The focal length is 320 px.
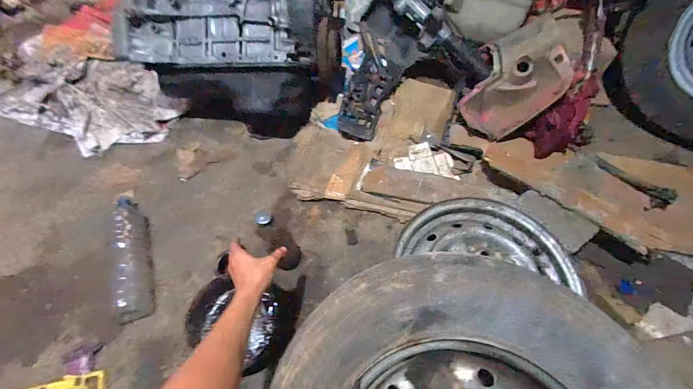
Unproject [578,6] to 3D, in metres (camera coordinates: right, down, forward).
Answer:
(0.652, -0.530, 0.895)

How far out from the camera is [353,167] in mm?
907

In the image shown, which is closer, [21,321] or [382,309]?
[382,309]

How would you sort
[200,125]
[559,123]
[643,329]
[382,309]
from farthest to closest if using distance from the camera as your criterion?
[200,125] → [559,123] → [643,329] → [382,309]

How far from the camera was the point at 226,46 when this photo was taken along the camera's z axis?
0.832 metres

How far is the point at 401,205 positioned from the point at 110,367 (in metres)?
0.748

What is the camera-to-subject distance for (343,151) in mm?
938

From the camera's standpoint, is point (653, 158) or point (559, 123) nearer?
point (559, 123)

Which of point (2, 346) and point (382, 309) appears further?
point (2, 346)

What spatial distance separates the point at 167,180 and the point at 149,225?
0.166 m

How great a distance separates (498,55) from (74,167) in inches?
50.89

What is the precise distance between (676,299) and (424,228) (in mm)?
553

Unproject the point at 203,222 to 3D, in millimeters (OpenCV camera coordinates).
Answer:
(-382, 74, 849)

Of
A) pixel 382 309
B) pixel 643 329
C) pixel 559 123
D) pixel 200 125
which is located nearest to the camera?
pixel 382 309

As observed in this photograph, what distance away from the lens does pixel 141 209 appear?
845mm

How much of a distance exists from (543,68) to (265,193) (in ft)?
2.718

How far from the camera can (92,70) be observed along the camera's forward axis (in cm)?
112.6

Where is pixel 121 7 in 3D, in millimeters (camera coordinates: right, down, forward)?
(-552, -461, 782)

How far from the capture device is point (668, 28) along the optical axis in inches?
36.33

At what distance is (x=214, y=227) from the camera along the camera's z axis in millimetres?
844

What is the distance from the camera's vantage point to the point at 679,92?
3.126 feet

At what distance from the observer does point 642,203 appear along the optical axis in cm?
81.2

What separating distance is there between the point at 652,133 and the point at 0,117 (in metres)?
2.149
